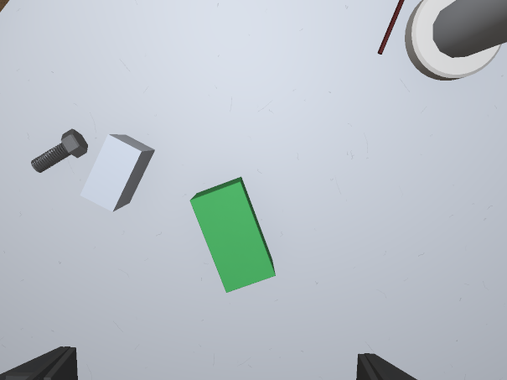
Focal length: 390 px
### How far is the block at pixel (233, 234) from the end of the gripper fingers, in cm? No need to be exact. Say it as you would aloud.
twenty-five centimetres

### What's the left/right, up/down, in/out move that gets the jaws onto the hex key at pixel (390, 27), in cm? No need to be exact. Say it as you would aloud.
fifteen centimetres right, nineteen centimetres up and twenty-nine centimetres forward

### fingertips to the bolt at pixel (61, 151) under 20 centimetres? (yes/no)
no

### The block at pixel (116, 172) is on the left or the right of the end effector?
left

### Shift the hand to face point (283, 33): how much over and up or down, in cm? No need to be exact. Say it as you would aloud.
five centimetres right and nineteen centimetres up

